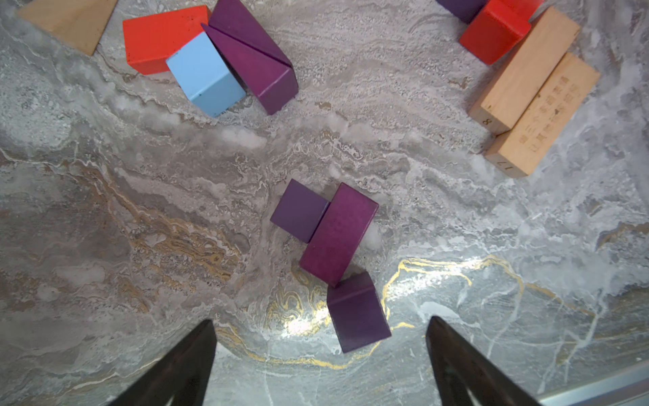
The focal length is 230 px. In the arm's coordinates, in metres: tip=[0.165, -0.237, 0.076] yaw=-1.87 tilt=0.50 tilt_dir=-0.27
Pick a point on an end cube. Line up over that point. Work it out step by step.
End cube: pixel (358, 313)
Where the gripper would land: (323, 284)
Error right in the picture ≈ 0.020 m
Error up in the picture ≈ -0.012 m
Picture right, in the arm's axes = (cos(yaw), sin(yaw)) = (cos(-1.87), sin(-1.87)) = (-0.295, -0.956)
Picture up, in the arm's axes = (-sin(yaw), cos(yaw)) = (0.956, -0.295)
Move = error right · picture right + error up · picture up = 0.020 · (-0.295, -0.956) + (-0.012) · (0.956, -0.295) = (-0.017, -0.016) m
New position = tip + move = (0.165, -0.237) + (-0.017, -0.016) = (0.148, -0.253) m
Distance to move = √((-0.017)² + (-0.016)²) = 0.023 m
Already lined up (within 0.02 m)? 0.023 ≥ 0.02, so no
